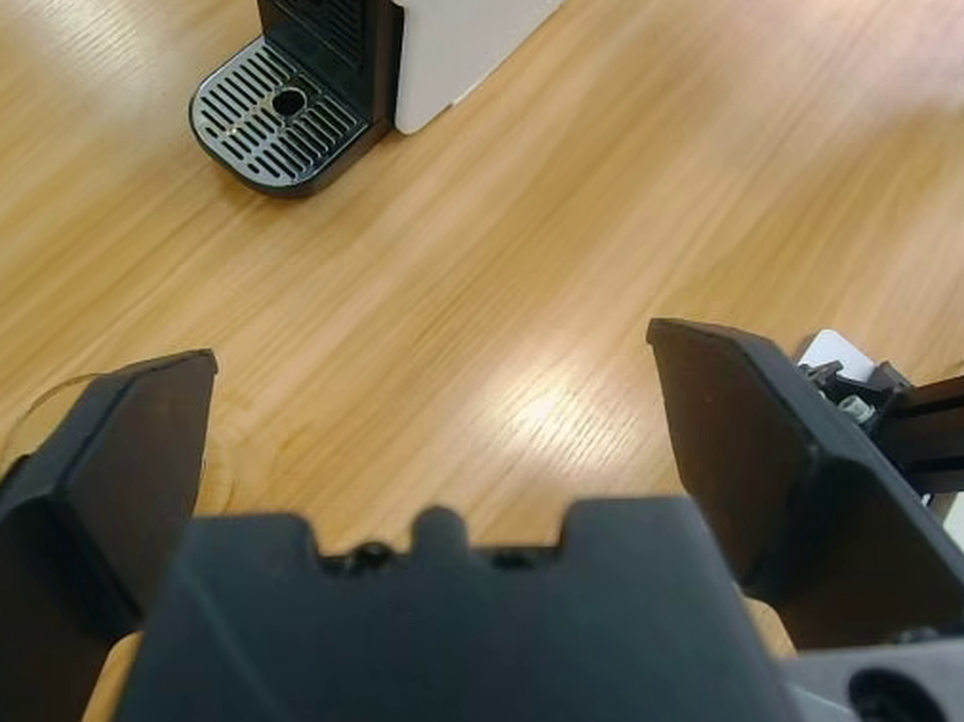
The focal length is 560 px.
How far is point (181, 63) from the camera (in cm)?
34.3
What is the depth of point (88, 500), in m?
0.08
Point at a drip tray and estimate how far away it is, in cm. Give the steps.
Position in the image: (263, 117)
Opposite edges: (213, 75), (334, 174)
Size in pixels = sqrt((334 - 213)^2 + (174 - 75)^2) = 156 px
Physical size: about 8.7 cm
Distance from the camera = focal length * physical size / size in pixels = 560 * 8.7 / 156 = 31.2 cm
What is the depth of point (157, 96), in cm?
33.6
